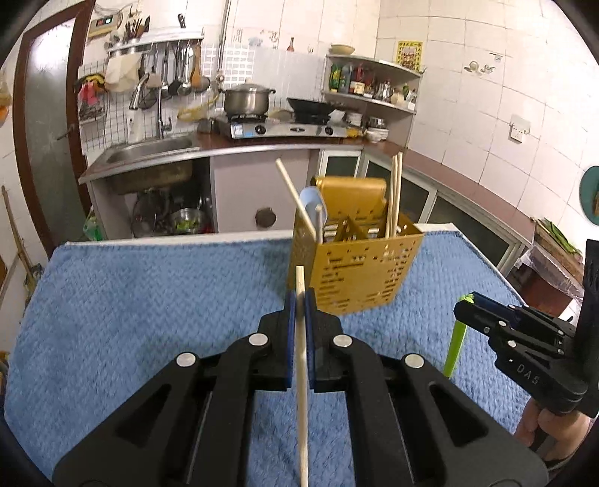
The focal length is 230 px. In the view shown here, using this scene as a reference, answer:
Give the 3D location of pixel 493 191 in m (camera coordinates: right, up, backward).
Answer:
(1.261, 0.306, -1.085)

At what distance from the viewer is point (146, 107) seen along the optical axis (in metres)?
0.958

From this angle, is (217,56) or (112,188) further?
(217,56)

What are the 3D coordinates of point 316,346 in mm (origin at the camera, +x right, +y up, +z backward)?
(6, -39, -78)

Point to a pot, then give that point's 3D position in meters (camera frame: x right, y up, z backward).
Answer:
[247, 99], at (-0.256, 0.693, -0.984)

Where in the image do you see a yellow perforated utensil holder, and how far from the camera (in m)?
(356,274), 0.259 m

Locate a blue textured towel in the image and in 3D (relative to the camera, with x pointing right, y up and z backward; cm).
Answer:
(131,300), at (-24.5, -8.9, -26.5)

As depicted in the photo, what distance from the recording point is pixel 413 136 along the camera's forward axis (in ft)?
4.953

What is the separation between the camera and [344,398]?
0.676ft

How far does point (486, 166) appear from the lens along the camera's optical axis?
108.6 centimetres

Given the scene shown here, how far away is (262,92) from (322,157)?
48.1cm

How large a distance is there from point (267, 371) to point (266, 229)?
4.328 ft

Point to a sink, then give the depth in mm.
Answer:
[150, 150], 875 mm

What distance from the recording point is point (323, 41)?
1.270 m

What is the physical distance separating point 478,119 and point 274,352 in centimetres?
172.1

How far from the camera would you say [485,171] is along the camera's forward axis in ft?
3.613

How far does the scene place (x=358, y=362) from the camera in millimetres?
67

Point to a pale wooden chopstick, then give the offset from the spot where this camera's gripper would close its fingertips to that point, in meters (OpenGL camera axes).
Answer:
(301, 375), offset (0.002, -0.034, 0.028)

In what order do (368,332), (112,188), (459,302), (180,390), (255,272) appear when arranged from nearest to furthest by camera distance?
(180,390)
(459,302)
(368,332)
(255,272)
(112,188)

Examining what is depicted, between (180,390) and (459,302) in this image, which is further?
(459,302)

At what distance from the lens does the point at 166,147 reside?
903 millimetres

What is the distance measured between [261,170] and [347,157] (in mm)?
519
